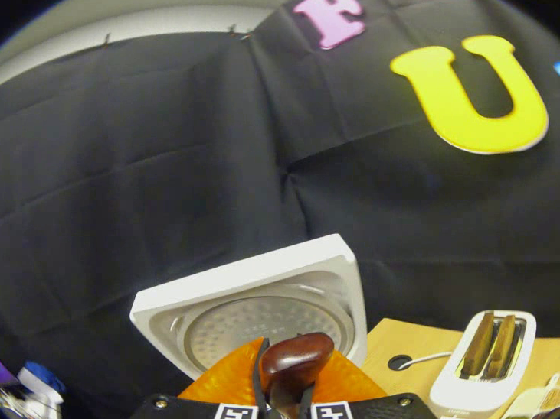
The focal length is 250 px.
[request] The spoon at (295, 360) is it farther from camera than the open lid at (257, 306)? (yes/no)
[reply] no
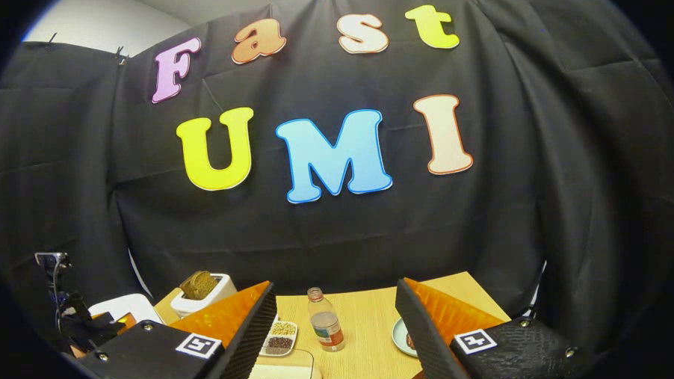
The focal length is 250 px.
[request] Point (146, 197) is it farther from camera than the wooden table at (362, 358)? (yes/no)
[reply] yes
